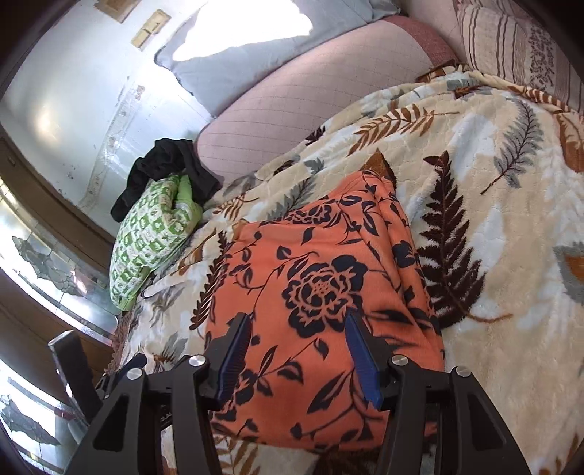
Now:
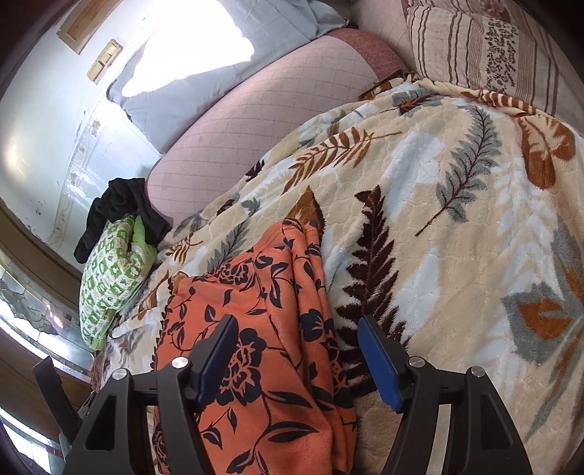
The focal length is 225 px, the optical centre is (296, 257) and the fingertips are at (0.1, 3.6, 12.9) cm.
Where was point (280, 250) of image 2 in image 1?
[365, 192]
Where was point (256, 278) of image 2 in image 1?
[342, 216]
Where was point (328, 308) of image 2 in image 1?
[413, 245]
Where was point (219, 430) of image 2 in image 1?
[301, 362]
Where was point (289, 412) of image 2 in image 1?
[393, 328]
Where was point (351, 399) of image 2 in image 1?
[439, 328]
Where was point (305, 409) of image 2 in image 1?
[407, 326]
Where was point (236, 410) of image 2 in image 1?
[327, 338]
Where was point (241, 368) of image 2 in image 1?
[339, 295]
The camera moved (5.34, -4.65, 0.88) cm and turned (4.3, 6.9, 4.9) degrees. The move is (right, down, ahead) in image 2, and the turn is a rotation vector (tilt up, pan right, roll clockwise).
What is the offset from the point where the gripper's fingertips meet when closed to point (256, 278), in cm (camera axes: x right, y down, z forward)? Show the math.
Same point in image 1: (342, 216)
Lens distortion: small
Without the rotation = (342, 216) rotated by (-4.3, -6.9, -4.9) degrees = (311, 231)
Shift in x = 311 - 256 = 55 px
Pixels from centre = 311 - 296 = 15 px
Depth = (focal length · move right - pixels from centre · move ahead) / shift = (225 · 5.34 - 15 · 0.88) / 55 = (1201.5 - 13.2) / 55 = 1188.3 / 55 = 21.6 cm
Right of the camera = (x - centre x) · depth / focal length = (256 - 296) · 21.6 / 225 = -3.8 cm
Down from the camera = (y - centre y) · depth / focal length = (278 - 257) · 21.6 / 225 = 2.0 cm
From the fingertips = (right, down, depth) - fingertips = (-3.8, 2.0, 21.6) - (0.1, 3.6, 12.9) = (-3.9, -1.6, 8.7) cm
Between the fingers? no
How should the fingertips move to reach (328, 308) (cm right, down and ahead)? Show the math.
Same point in image 1: (413, 245)
Lens distortion: too large to triangulate
Depth ≈ 17.8 cm
Right of the camera ≈ 2.6 cm
Down from the camera ≈ 4.2 cm
From the fingertips = (right, down, depth) - fingertips = (2.6, 4.2, 17.8) - (0.1, 3.6, 12.9) = (2.5, 0.6, 4.9) cm
Between the fingers? no
